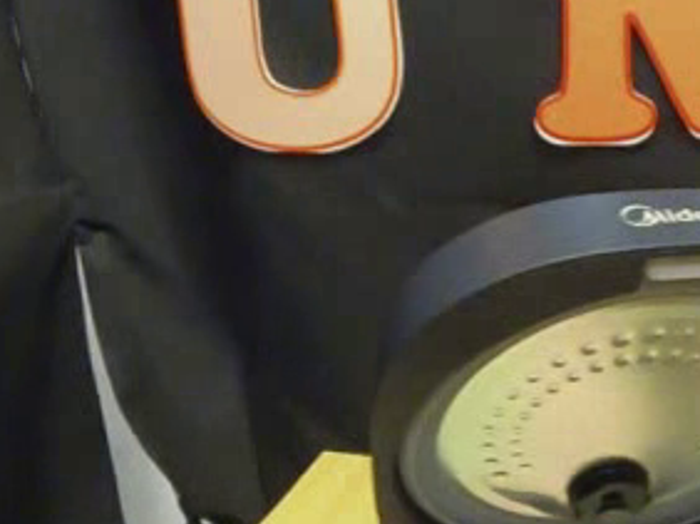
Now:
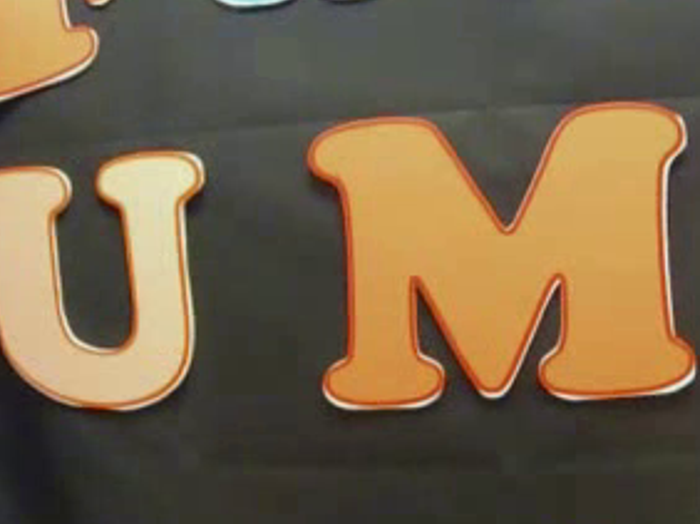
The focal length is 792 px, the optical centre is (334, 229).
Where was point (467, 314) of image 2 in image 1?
[681, 53]
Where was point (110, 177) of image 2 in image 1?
out of view
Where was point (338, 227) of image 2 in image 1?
out of view
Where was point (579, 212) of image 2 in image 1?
out of view
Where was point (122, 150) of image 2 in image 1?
out of view
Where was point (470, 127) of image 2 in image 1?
out of view
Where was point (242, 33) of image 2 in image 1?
out of view
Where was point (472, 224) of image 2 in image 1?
out of view
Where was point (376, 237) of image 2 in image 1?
out of view
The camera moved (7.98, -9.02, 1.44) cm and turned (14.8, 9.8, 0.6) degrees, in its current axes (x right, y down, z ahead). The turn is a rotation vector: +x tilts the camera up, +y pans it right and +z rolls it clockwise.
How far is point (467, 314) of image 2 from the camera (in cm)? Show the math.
Same point in image 1: (681, 53)
Lens distortion: too large to triangulate
Estimated depth: about 75.2 cm
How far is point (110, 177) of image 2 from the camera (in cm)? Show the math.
Same point in image 1: out of view, so can't triangulate
Estimated depth: about 86.0 cm
